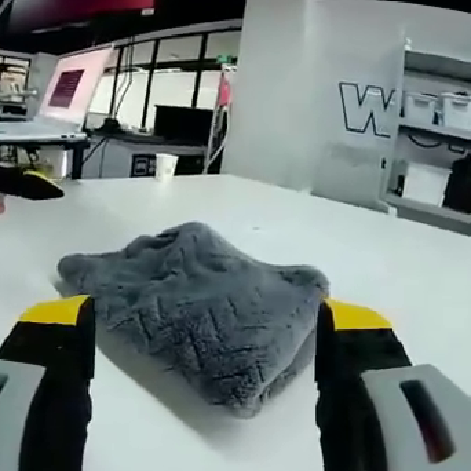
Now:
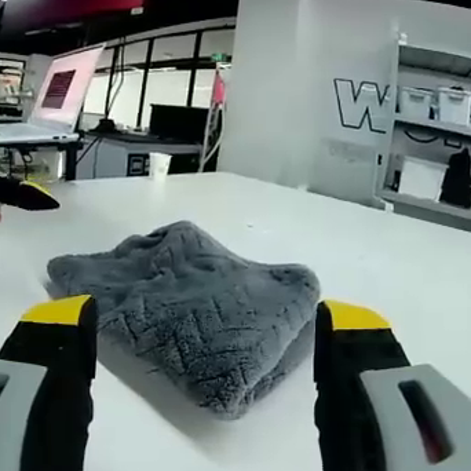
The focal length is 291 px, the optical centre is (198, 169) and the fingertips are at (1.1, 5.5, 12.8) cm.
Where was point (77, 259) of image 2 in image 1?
[88, 258]
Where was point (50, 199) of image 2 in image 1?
[54, 187]
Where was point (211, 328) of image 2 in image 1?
[227, 327]
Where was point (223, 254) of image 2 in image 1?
[235, 254]
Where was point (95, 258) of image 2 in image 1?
[106, 257]
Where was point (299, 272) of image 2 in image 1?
[309, 273]
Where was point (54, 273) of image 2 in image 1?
[65, 272]
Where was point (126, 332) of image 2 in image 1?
[140, 331]
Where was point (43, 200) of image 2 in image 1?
[47, 189]
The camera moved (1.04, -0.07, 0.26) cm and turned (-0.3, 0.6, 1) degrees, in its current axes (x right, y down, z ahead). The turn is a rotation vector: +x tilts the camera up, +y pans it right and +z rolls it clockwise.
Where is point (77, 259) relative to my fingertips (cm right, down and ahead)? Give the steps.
In image 1: (88, 258)
Lens distortion: too large to triangulate
Depth ≈ 28.5 cm
Right of the camera ≈ -13.1 cm
Down from the camera ≈ 9.8 cm
Offset = (right, down, depth) − fingertips = (-13.1, 9.8, 28.5) − (1.1, 5.5, 12.8) = (-14.2, 4.3, 15.7) cm
Between the fingers? no
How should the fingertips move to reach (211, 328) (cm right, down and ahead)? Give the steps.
In image 1: (227, 327)
Lens distortion: too large to triangulate
Depth ≈ 16.4 cm
Right of the camera ≈ 0.8 cm
Down from the camera ≈ 10.0 cm
Offset = (right, down, depth) − fingertips = (0.8, 10.0, 16.4) − (1.1, 5.5, 12.8) = (-0.3, 4.5, 3.6) cm
Between the fingers? no
